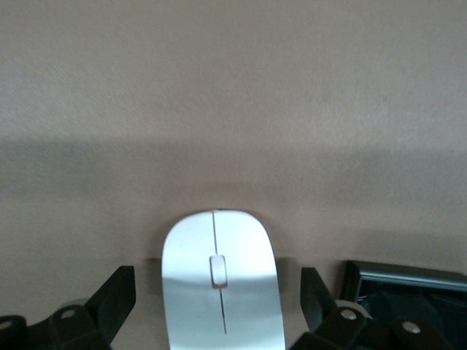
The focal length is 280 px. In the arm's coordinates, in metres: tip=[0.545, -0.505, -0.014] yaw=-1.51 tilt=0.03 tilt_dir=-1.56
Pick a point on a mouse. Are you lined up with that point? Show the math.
Mouse: at (221, 294)
Where the gripper would land: (218, 284)
Gap right in the picture ≈ 0.003 m
Gap up in the picture ≈ 0.010 m (measured parallel to the ground, though from here the point appears below the landing spot)
Picture right, in the arm's axes = (cos(yaw), sin(yaw)) = (cos(-1.51), sin(-1.51)) = (0.061, -0.998)
Picture up, in the arm's axes = (-sin(yaw), cos(yaw)) = (0.998, 0.061)
Move = gap right × picture right + gap up × picture up = 0.003 × (0.061, -0.998) + 0.010 × (0.998, 0.061) = (0.010, -0.002) m
Target = tip + move = (0.545, -0.505) + (0.010, -0.002) = (0.555, -0.507) m
Length of the move = √(0.010² + (-0.002)²) = 0.010 m
Lined up (within 0.02 m)? 0.010 < 0.02, so yes
